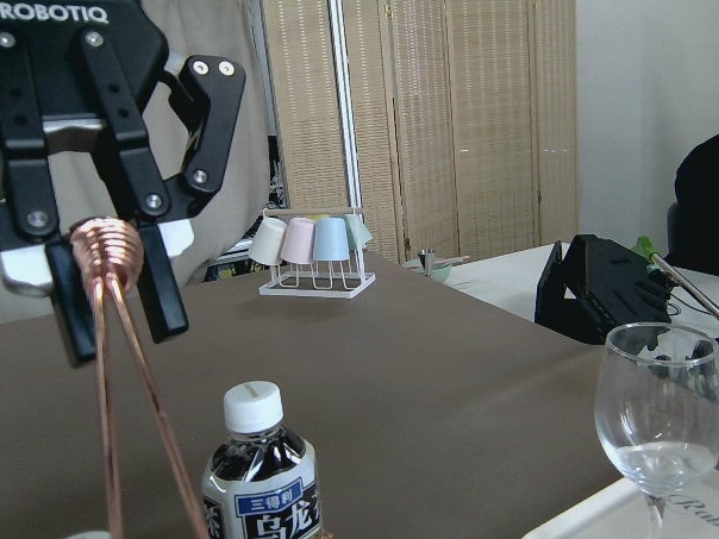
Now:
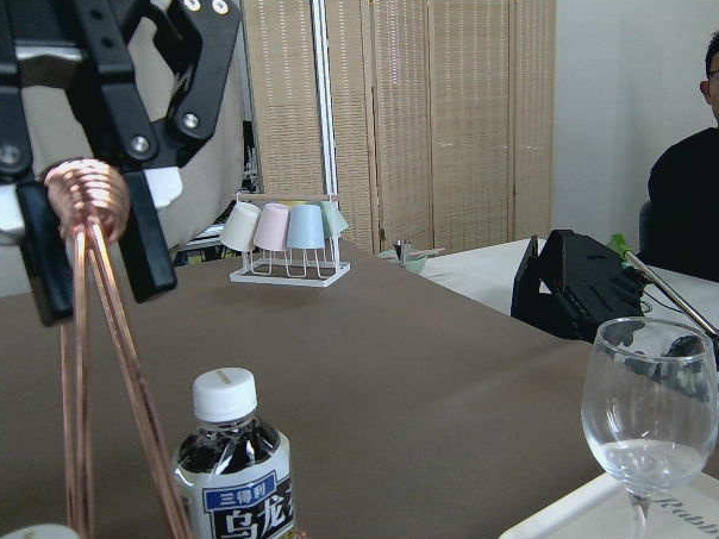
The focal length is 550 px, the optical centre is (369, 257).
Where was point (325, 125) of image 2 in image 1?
[348, 138]
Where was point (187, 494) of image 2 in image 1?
[220, 500]
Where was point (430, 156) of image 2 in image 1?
[453, 164]
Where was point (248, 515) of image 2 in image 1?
[276, 519]
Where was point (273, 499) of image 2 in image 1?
[299, 504]
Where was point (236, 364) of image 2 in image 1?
[264, 376]
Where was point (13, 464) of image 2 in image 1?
[60, 474]
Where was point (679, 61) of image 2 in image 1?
[703, 58]
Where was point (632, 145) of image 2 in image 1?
[659, 145]
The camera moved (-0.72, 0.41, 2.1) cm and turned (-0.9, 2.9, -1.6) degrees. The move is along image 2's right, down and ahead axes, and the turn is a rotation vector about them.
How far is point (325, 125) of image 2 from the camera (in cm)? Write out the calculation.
Same point in image 1: (348, 138)
Lens distortion: small
Without the rotation = (348, 138) rotated by (0.9, -2.9, 1.6) degrees = (323, 128)
Disparity in y = 128 - 125 = 3 px, too small to triangulate
Depth by eye ≈ 137.7 cm
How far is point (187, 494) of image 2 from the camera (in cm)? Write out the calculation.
Same point in image 1: (220, 500)
Lens distortion: small
Without the rotation = (220, 500) rotated by (0.9, -2.9, 1.6) degrees = (184, 489)
Disparity in y = 489 - 494 = -5 px, too small to triangulate
Depth by eye ≈ 24.9 cm
